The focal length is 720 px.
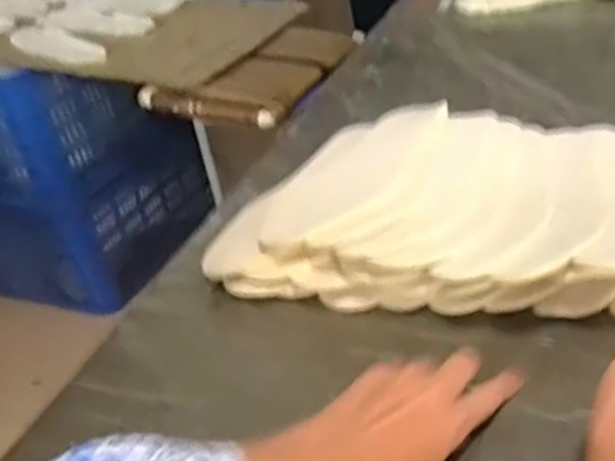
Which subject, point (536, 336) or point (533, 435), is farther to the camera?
point (536, 336)

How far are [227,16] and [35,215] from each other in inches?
23.46

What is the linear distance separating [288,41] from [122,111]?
416 mm

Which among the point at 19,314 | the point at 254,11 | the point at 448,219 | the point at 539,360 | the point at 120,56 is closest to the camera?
the point at 539,360

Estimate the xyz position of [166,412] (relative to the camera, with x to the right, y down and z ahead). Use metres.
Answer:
(-0.086, 0.116, 0.473)

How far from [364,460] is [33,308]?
5.487 ft

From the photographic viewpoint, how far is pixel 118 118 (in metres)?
1.700

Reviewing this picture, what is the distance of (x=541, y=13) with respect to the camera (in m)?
1.016

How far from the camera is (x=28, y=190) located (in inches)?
66.14

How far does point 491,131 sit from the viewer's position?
0.652 m

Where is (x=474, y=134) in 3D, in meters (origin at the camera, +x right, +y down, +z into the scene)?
(0.151, -0.087, 0.647)

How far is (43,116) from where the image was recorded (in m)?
1.578

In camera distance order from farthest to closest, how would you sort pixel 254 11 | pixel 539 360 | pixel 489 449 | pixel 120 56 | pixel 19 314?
pixel 19 314 → pixel 254 11 → pixel 120 56 → pixel 539 360 → pixel 489 449

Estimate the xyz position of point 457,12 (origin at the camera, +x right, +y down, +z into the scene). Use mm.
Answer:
(216, -306, 1036)

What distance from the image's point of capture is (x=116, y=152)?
5.710 ft

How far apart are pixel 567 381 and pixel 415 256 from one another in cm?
13.5

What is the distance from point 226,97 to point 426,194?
31.01 inches

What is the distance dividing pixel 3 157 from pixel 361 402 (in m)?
1.397

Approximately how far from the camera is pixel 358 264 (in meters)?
0.513

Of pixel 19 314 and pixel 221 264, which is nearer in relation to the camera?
pixel 221 264

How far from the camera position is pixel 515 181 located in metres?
0.570

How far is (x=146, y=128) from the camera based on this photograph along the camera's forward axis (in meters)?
1.764

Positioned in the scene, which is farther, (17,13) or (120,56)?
(17,13)
